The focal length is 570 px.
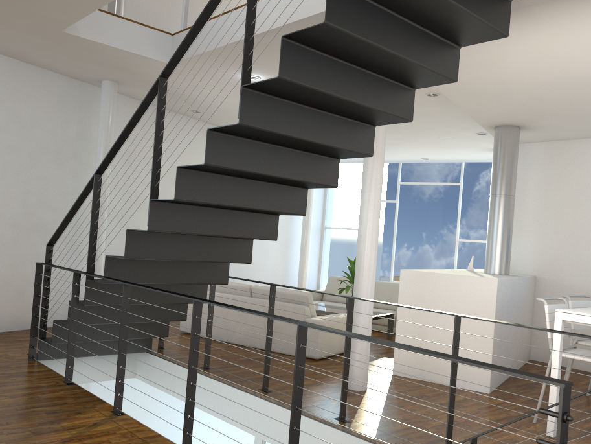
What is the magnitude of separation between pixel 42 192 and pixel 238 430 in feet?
14.7

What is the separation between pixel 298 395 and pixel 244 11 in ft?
9.75

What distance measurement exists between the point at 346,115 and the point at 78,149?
361 cm

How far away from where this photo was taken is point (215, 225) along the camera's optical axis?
11.0 feet

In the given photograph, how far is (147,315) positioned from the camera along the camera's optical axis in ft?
13.6

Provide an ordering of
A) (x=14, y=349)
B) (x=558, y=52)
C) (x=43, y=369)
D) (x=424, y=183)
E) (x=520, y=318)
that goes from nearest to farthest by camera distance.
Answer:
(x=558, y=52) < (x=43, y=369) < (x=14, y=349) < (x=520, y=318) < (x=424, y=183)

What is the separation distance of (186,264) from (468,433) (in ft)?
6.57

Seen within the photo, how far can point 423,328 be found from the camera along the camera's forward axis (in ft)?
14.7

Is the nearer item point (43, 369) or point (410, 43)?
point (410, 43)

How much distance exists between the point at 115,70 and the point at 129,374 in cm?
269

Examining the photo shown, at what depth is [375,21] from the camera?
2.37m

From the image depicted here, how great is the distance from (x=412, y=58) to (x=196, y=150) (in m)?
4.89

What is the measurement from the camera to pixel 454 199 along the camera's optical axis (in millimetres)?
8907

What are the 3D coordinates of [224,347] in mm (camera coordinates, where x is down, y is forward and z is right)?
(1130, 5155, -638)

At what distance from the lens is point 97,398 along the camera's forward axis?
130 inches

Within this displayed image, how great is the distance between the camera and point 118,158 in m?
6.06

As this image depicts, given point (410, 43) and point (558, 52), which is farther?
point (558, 52)

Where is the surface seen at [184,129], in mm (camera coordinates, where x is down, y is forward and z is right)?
(-1106, 6915, -1334)

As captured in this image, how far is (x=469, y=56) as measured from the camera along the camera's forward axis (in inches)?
138

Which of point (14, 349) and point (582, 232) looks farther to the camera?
point (582, 232)

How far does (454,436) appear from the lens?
3145 mm

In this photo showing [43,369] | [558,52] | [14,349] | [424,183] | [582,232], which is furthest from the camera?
[424,183]

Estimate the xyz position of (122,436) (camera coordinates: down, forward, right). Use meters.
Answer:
(1.03, 2.73, -0.83)
